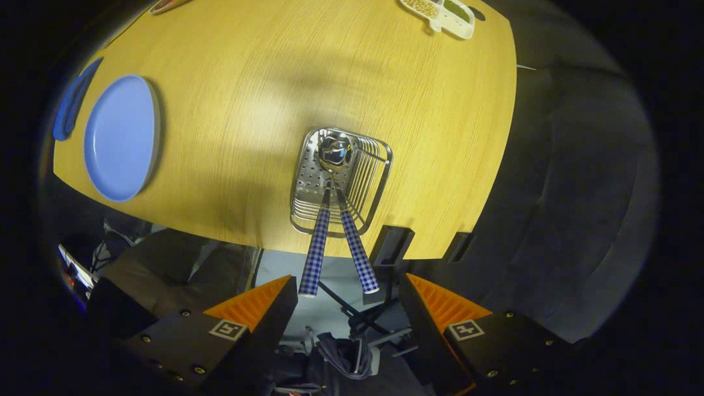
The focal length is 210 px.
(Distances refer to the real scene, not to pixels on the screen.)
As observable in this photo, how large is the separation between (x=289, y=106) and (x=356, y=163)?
0.119m

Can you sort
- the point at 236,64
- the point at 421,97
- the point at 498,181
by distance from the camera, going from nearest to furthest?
the point at 236,64 → the point at 421,97 → the point at 498,181

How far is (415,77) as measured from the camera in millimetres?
241

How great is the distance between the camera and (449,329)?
0.066 meters

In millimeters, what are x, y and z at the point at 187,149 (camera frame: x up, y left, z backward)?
(73, 224, -207)

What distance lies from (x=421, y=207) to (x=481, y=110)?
23.2cm

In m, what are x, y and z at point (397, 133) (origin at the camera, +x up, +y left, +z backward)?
(0.101, -0.063, -0.268)

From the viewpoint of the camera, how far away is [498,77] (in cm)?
26.2

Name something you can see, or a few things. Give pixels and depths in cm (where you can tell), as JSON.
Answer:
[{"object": "fork", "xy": [358, 250]}, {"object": "spoon", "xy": [321, 215]}, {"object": "divided snack tray", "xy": [439, 7]}, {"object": "wooden counter", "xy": [258, 86], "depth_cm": 20.3}, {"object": "wire cutlery holder", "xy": [377, 175]}, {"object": "blue plate", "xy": [121, 136]}]

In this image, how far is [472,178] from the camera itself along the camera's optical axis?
0.331 m

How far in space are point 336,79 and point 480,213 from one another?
379 mm

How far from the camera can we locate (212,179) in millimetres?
233

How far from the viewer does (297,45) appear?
18.8 cm

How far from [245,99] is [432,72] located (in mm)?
269

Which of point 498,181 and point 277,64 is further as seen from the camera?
point 498,181

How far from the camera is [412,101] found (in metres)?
0.256

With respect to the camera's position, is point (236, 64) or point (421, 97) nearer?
point (236, 64)

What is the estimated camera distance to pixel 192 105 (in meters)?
0.185
